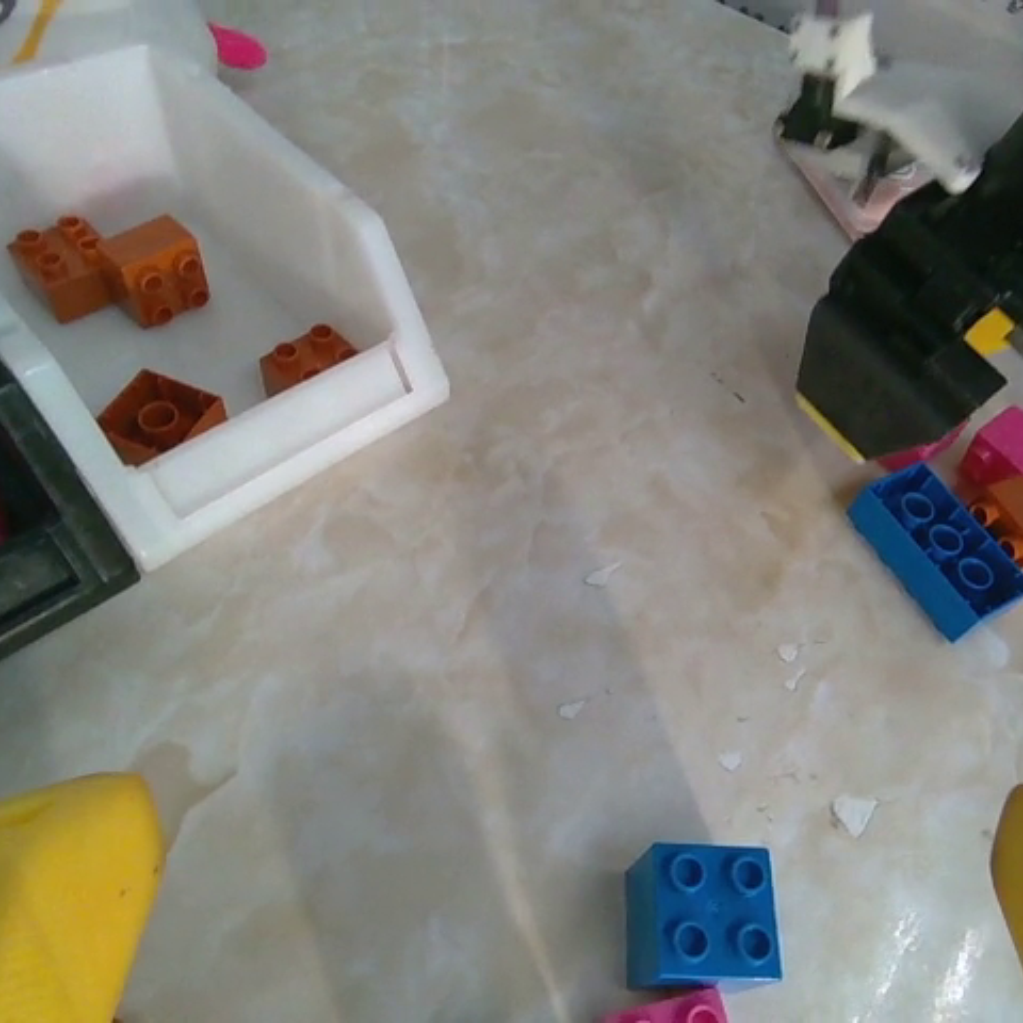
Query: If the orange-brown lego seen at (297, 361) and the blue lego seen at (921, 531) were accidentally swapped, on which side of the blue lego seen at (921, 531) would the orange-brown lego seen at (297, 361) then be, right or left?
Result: right
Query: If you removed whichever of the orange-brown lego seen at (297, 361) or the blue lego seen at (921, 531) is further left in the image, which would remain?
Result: the blue lego
